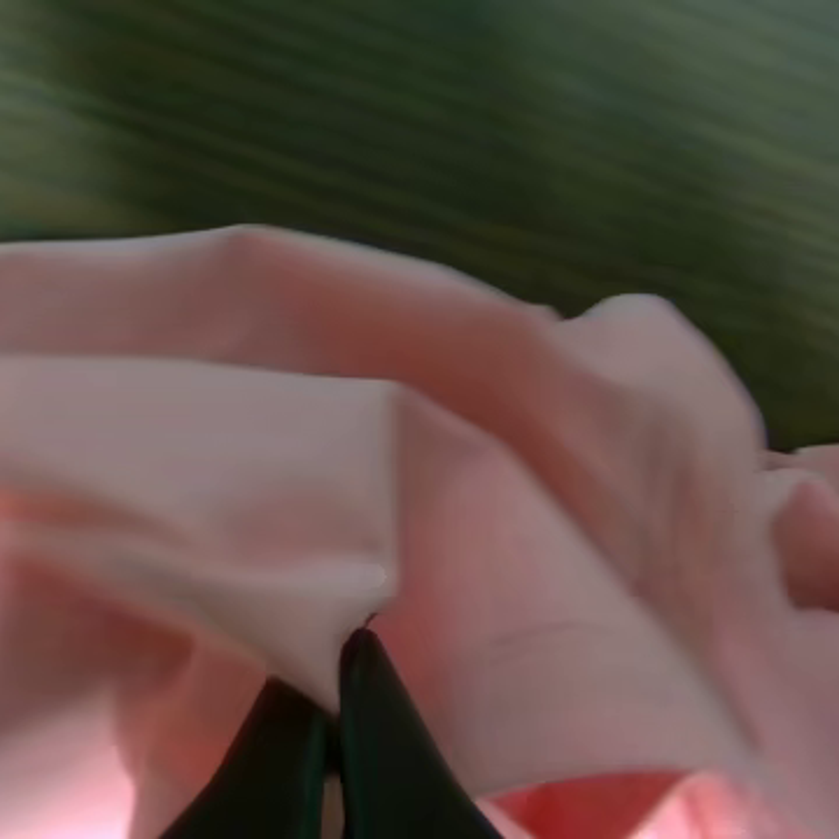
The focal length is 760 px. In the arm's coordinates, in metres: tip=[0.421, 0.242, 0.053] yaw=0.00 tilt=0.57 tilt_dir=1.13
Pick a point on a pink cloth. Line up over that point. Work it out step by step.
Pink cloth: pixel (68, 474)
Where the gripper would land: (254, 608)
Error right in the picture ~ -0.034 m
Error up in the picture ~ 0.028 m
Picture right, in the arm's axes = (cos(yaw), sin(yaw)) = (cos(0.00), sin(0.00)) = (1.000, 0.000)
Picture up, in the arm's axes = (-sin(yaw), cos(yaw)) = (0.000, 1.000)
Move = error right * picture right + error up * picture up = -0.034 * (1.000, 0.000) + 0.028 * (0.000, 1.000) = (-0.034, 0.028) m
Goal = tip + move = (0.421, 0.242) + (-0.034, 0.028) = (0.387, 0.270) m
Distance to move = sqrt((-0.034)**2 + 0.028**2) = 0.044 m
Lined up before the move (within 0.02 m)? 0.044 >= 0.02, so no
